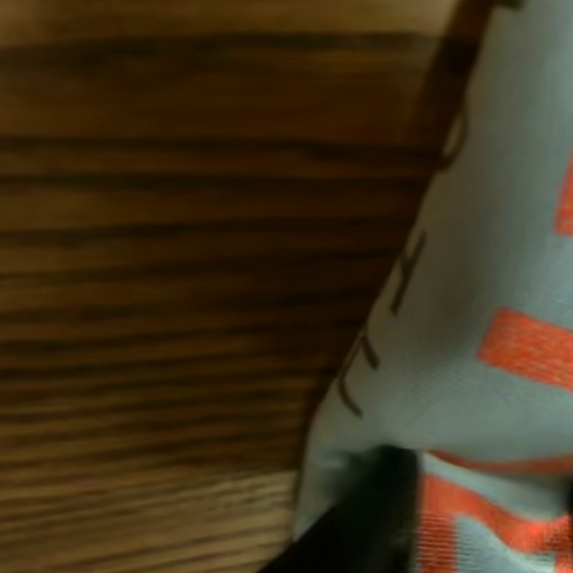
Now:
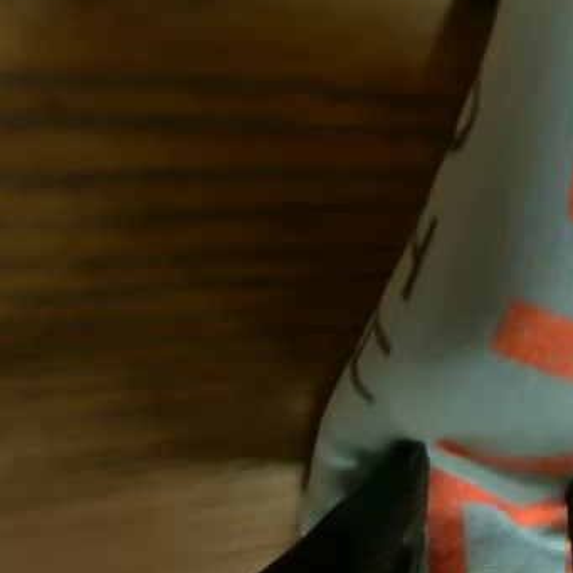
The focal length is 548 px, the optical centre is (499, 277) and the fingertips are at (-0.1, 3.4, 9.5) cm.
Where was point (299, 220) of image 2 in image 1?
[288, 266]
